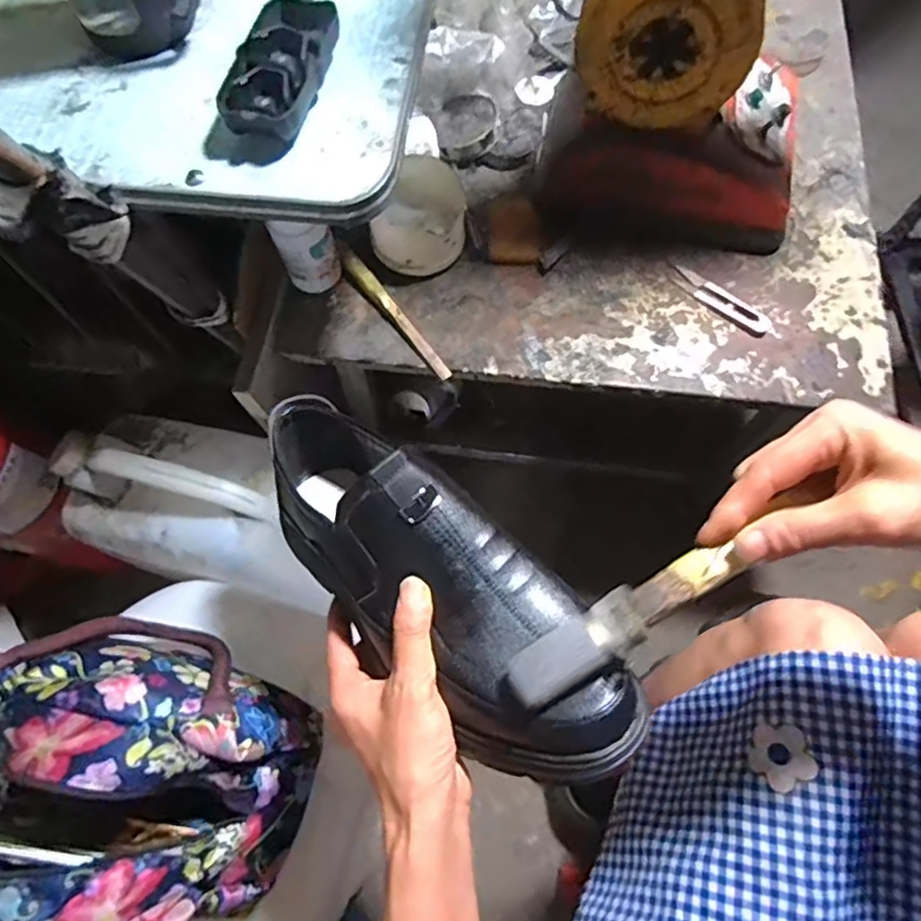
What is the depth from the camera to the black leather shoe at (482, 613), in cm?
35.5
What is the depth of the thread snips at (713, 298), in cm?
57.4
